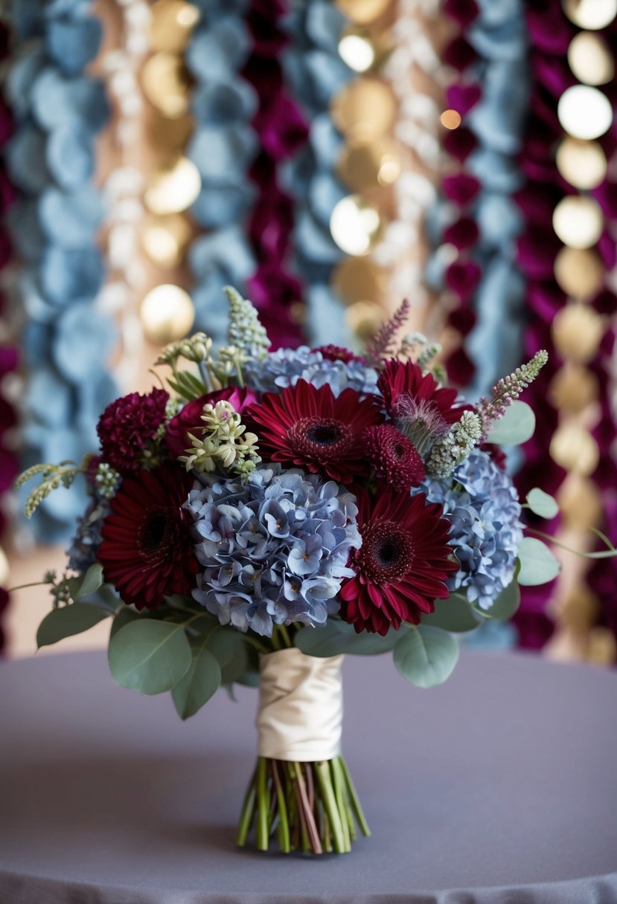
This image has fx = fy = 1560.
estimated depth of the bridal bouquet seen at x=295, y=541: 107 centimetres.
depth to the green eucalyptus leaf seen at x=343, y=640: 116 centimetres.
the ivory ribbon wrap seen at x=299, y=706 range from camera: 119 centimetres.
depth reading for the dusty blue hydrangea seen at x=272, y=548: 107 centimetres.
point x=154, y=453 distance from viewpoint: 117 centimetres.
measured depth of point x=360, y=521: 111 centimetres.
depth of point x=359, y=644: 116 centimetres.
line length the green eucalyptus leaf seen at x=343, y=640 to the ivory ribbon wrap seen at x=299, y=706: 7 centimetres.
